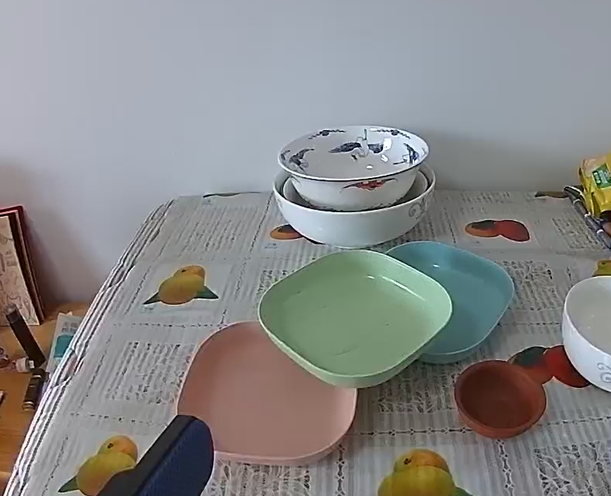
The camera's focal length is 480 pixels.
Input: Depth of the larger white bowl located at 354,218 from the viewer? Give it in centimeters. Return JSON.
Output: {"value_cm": 50.5}
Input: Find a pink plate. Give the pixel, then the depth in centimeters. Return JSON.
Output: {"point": [265, 395], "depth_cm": 38.5}
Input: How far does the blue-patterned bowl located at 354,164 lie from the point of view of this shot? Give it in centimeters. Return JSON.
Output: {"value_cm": 64.4}
